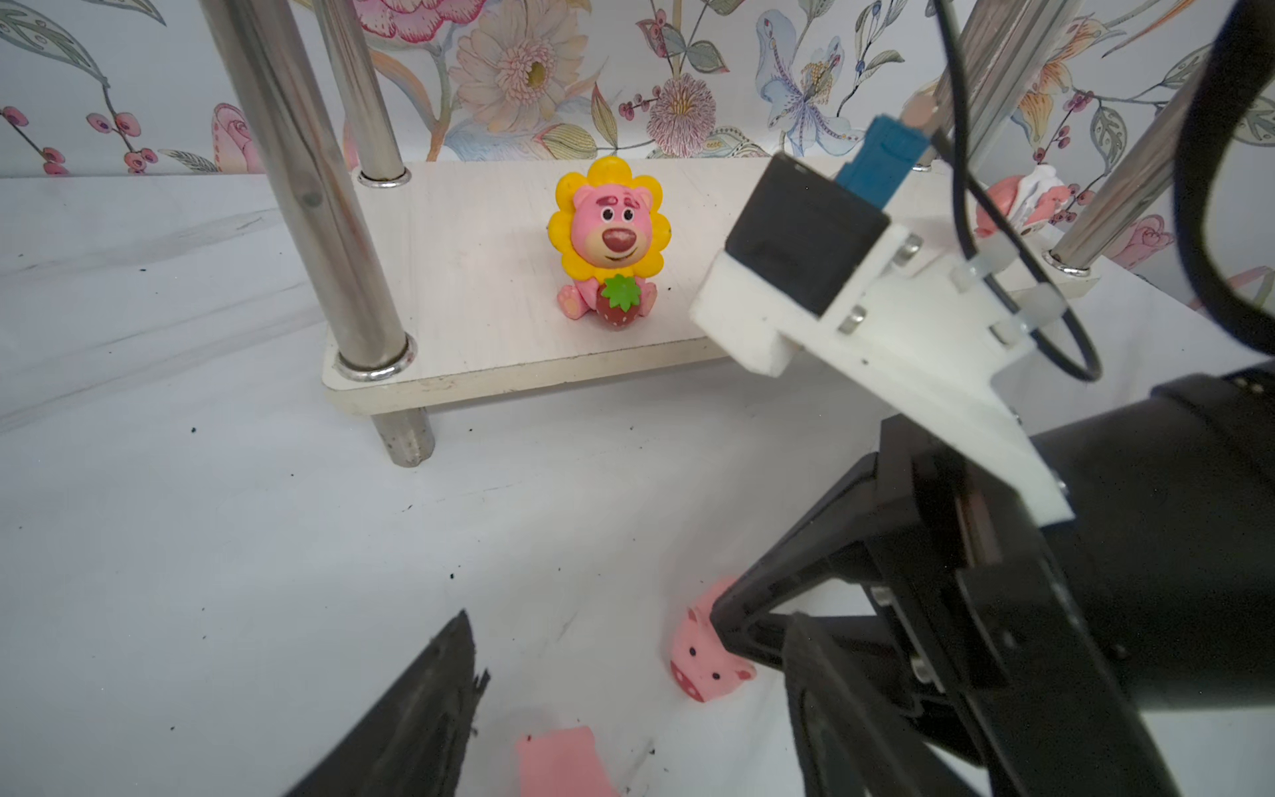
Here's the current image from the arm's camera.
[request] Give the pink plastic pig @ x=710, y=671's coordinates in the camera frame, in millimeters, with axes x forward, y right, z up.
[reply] (185, 33, -110)
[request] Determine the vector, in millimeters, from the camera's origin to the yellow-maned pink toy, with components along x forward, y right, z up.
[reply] (192, -10, 62)
